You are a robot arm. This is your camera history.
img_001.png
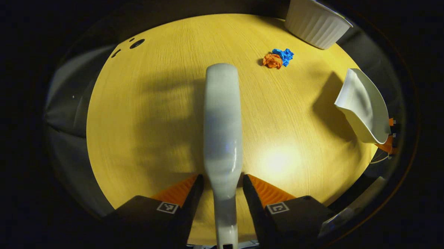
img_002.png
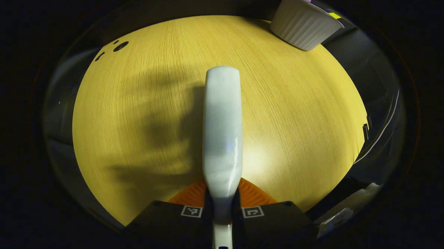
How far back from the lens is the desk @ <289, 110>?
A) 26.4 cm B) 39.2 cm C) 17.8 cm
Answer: C
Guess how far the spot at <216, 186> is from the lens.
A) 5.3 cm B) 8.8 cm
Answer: B
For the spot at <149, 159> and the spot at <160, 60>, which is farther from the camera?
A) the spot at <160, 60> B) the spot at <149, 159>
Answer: A
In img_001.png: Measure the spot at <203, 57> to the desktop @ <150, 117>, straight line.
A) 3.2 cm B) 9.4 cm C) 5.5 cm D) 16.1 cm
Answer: D
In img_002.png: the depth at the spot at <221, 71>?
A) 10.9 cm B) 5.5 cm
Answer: A
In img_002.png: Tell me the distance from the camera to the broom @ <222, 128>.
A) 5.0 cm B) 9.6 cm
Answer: B
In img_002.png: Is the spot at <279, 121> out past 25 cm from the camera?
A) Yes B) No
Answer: B
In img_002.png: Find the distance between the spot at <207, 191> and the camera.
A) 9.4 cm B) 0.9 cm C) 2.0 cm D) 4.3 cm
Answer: A
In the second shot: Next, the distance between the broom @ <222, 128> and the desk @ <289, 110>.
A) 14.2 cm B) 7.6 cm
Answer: A
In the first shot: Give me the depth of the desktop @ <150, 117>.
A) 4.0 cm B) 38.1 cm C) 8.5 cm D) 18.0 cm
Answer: D
